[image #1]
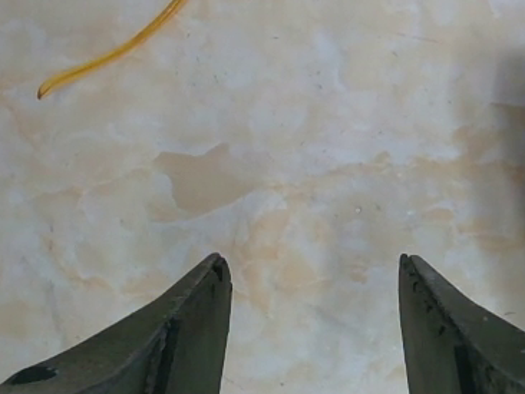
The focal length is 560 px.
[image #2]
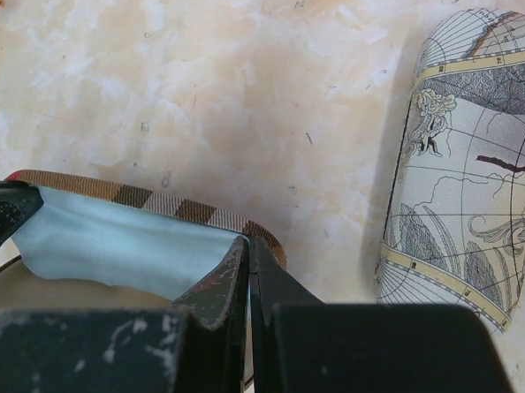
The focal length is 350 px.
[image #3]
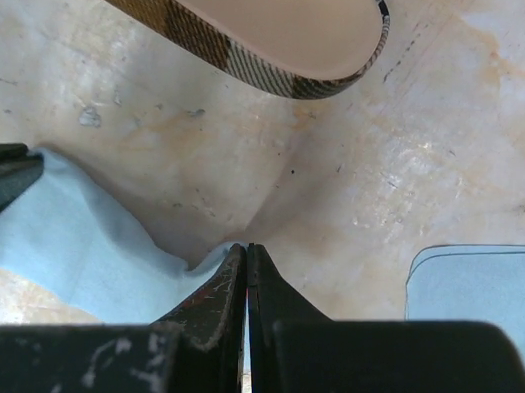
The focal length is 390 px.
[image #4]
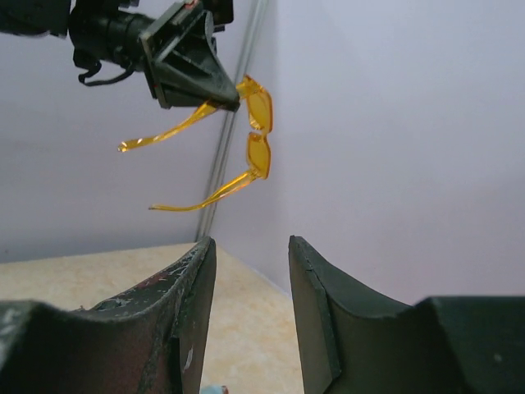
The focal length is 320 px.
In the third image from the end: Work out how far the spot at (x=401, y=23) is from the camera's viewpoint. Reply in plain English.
The spot at (x=401, y=23) is at a depth of 19.6 centimeters.
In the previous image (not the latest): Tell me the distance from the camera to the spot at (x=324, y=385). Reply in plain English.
From where the picture was taken, the spot at (x=324, y=385) is about 3.1 centimeters away.
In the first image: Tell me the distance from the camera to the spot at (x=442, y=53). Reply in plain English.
The picture puts the spot at (x=442, y=53) at a depth of 24.9 centimeters.
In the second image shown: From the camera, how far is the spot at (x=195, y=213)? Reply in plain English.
The distance between the lens and the spot at (x=195, y=213) is 15.4 centimeters.
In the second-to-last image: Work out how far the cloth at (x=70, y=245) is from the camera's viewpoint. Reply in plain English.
Looking through the camera, the cloth at (x=70, y=245) is about 16.6 centimeters away.
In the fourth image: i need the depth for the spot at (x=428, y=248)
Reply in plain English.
The camera depth at the spot at (x=428, y=248) is 62.4 centimeters.
